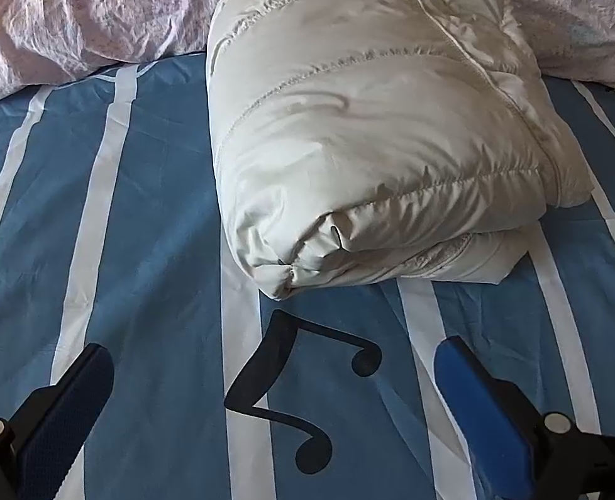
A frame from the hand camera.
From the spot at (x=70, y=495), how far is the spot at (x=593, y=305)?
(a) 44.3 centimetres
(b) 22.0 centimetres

(a) 44.3 centimetres

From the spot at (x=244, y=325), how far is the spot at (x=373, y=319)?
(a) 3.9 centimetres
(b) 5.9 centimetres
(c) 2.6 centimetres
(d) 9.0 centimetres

(d) 9.0 centimetres

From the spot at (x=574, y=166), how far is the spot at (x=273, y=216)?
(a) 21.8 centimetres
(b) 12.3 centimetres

(a) 21.8 centimetres

